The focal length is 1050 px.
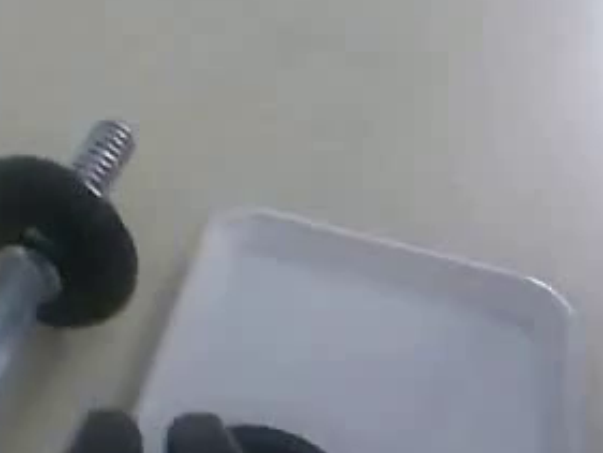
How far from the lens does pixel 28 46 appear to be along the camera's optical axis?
0.71 m

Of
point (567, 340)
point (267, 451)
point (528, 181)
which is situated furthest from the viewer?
point (528, 181)

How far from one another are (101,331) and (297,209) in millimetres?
148

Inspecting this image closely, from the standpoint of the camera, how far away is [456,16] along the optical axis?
0.81 m

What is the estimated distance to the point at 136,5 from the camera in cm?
77.4

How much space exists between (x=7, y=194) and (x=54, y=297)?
0.172 feet

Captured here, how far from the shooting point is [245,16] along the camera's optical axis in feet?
2.55

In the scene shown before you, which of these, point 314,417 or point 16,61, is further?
point 16,61

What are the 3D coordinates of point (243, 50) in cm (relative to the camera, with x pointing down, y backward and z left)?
(-12.3, -74.1, 4.1)

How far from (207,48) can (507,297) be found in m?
0.29

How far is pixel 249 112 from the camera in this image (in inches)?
26.97

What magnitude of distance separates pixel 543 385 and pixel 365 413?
0.09m

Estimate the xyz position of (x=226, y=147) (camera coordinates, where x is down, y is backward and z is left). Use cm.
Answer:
(-4.9, -65.4, 4.6)

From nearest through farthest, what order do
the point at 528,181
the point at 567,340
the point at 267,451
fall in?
the point at 267,451 → the point at 567,340 → the point at 528,181

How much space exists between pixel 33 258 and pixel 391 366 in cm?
18.5

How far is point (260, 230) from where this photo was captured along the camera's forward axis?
59.1cm

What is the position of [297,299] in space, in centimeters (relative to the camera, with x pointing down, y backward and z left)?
(3.8, -55.8, 0.2)

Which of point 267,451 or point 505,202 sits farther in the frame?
point 505,202

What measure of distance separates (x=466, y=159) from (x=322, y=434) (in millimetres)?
244

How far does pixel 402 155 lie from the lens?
2.191 feet

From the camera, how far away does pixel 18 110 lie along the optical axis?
656 millimetres

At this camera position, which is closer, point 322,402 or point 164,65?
point 322,402

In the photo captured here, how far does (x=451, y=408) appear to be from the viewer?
51.4cm
